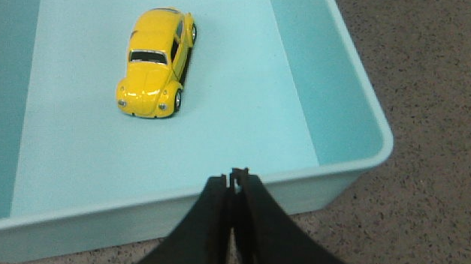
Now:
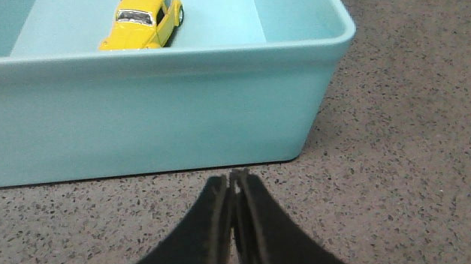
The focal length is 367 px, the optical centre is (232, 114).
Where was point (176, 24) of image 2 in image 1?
[190, 45]
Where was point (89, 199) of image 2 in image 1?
hidden
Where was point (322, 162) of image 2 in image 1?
[352, 207]
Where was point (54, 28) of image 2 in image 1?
[65, 57]
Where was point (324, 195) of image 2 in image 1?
[354, 245]
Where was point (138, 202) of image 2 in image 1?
out of view
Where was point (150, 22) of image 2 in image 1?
[165, 62]
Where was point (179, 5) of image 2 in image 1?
[191, 23]
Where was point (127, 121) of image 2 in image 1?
[164, 221]
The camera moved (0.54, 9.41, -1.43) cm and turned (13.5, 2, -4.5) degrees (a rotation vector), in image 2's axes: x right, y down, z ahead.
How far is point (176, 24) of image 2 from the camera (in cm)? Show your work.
Match in image 1: (190, 45)
Lens distortion: small
Corrected for the turn = (190, 45) rotated by (-13.5, -2, 4.5) degrees = (180, 129)
Parallax in y = 129 - 24 = 105 px
Pixels from centre = 129 - 114 = 15 px
Depth = (focal length * move down - pixels from centre * move ahead) / parallax = (367 * 9.41 - 15 * (-1.43)) / 105 = (3453.47 - (-21.45)) / 105 = 3474.92 / 105 = 33.1 cm
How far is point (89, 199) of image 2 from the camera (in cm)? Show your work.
Match in image 1: hidden, so can't triangulate
Depth: about 22.4 cm
